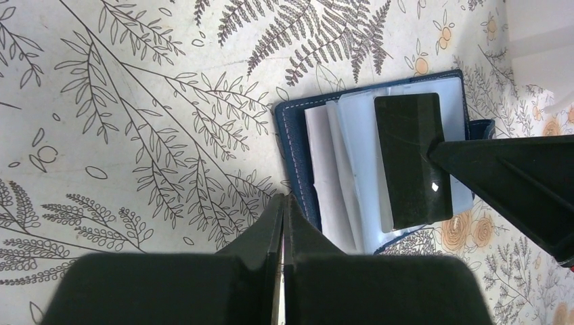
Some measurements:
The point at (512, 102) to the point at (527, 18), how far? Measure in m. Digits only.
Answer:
0.068
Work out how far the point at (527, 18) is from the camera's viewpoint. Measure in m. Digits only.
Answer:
0.228
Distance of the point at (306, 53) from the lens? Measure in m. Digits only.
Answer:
0.153
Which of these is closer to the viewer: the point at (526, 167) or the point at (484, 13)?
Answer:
point at (526, 167)
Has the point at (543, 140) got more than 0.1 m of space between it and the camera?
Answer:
yes
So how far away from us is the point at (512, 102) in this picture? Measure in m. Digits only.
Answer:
0.257
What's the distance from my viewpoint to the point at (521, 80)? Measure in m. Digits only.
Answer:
0.249
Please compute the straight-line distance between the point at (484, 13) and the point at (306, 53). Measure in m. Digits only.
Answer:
0.173
